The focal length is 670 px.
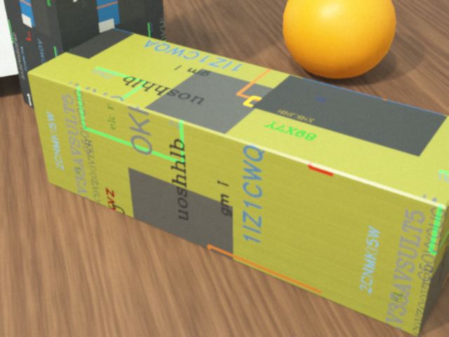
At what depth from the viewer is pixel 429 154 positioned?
0.27m

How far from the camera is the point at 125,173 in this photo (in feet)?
1.09

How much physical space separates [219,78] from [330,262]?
104 mm

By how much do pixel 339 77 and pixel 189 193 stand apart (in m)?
0.19

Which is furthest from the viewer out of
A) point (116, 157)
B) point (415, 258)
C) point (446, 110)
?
point (446, 110)

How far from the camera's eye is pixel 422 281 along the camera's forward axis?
0.26m

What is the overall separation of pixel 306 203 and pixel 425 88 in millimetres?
222

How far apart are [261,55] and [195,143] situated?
229 millimetres

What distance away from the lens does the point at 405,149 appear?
272 millimetres

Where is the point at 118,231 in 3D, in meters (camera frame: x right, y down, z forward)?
(-0.053, 0.032, 0.339)

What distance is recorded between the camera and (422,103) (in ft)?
1.45

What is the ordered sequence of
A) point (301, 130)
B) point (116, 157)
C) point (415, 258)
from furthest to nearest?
point (116, 157) → point (301, 130) → point (415, 258)

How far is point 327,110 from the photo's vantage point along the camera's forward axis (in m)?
0.30

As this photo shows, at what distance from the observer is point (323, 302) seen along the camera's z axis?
297 mm

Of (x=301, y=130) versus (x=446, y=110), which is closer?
(x=301, y=130)

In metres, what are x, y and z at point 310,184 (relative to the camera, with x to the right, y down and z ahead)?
(0.035, 0.006, 0.270)

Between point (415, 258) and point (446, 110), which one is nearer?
point (415, 258)

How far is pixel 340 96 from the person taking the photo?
1.015 ft

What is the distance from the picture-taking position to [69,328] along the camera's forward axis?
286 mm

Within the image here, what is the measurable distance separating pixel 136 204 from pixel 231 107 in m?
0.08

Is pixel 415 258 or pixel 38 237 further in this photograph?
pixel 38 237

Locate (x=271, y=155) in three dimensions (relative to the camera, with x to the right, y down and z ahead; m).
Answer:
(0.019, -0.005, 0.274)
